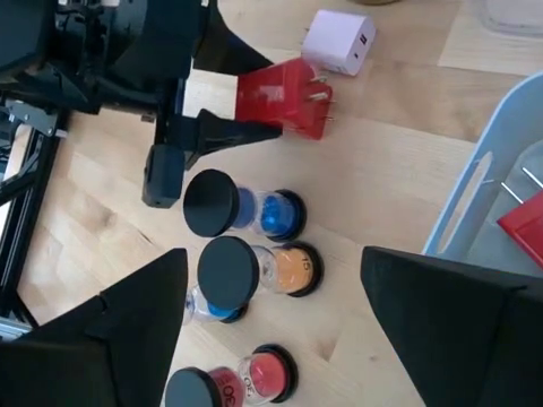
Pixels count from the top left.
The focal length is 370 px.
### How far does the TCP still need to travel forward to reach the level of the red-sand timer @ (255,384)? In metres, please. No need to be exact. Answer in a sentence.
In the pointing direction, the distance still to close between the jaws and the red-sand timer @ (255,384) is 0.12 metres.

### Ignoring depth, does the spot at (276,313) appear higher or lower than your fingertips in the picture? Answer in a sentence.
The spot at (276,313) is lower in the picture.

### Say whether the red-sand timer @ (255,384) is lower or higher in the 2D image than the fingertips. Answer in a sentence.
The red-sand timer @ (255,384) is lower in the 2D image.

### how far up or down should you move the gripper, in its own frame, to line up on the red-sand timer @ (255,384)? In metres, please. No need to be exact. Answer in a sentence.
The TCP, moving up or down in gripper coordinates to center on the red-sand timer @ (255,384), needs to go 0.18 metres down.

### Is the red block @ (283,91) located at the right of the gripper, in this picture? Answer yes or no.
Yes

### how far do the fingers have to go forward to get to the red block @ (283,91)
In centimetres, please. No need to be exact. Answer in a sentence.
Moving straight along its axis, the tool tip reaches the level of the red block @ (283,91) after 19 centimetres.

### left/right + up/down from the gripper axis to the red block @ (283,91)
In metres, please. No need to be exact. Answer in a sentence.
To line the gripper up with the red block @ (283,91) in its own frame, it should move 0.02 metres right and 0.04 metres up.

